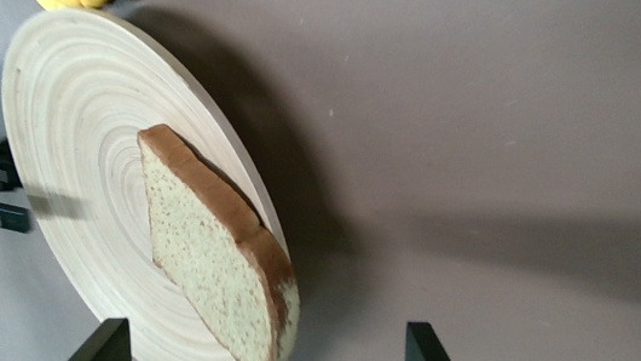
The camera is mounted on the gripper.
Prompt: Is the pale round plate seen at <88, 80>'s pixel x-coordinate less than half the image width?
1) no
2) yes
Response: 2

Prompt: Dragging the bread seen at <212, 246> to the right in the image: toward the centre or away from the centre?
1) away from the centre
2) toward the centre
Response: 2

